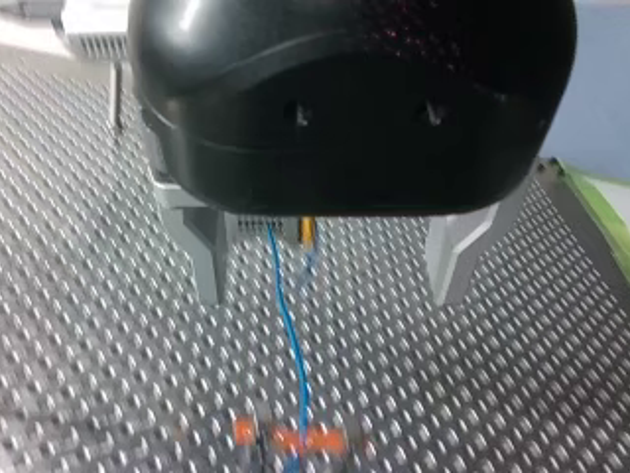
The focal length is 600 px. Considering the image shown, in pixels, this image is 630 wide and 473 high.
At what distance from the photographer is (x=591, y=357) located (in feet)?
1.705

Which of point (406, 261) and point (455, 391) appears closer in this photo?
point (455, 391)

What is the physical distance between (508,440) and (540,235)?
31.5 centimetres

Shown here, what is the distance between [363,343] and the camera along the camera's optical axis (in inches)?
18.28

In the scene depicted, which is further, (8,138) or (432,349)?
(8,138)

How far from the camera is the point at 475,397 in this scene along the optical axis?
1.468ft

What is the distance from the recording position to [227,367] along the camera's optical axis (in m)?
0.411

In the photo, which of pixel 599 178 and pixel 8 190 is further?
pixel 599 178

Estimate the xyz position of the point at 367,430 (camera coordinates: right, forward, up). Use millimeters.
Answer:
(35, 400, -129)

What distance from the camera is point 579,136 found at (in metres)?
0.855

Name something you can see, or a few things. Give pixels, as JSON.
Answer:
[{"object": "cable", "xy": [296, 345]}]

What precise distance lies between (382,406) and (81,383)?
0.661 feet

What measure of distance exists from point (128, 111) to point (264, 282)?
30.7cm

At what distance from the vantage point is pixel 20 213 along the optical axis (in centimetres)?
48.6

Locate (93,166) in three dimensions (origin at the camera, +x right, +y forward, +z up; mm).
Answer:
(-214, 570, 68)

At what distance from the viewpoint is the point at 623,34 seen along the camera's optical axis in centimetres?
78.4

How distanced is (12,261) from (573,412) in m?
0.438

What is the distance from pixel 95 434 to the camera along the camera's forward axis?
1.131 ft
